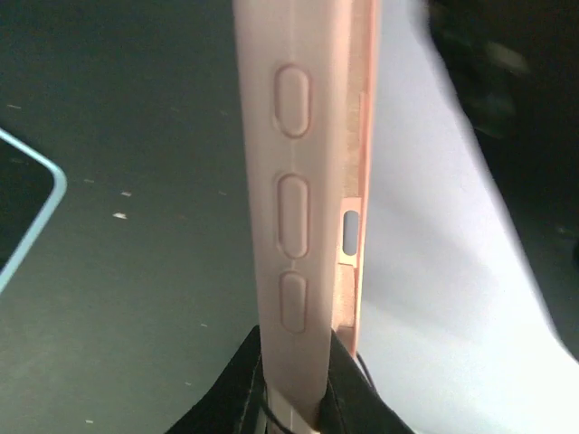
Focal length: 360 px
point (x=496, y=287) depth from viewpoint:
653 millimeters
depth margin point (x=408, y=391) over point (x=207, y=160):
405 millimeters
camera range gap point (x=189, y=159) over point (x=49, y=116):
113 millimeters
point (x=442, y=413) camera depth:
735 millimeters
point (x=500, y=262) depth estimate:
644 millimeters
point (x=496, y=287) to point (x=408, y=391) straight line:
297 millimeters
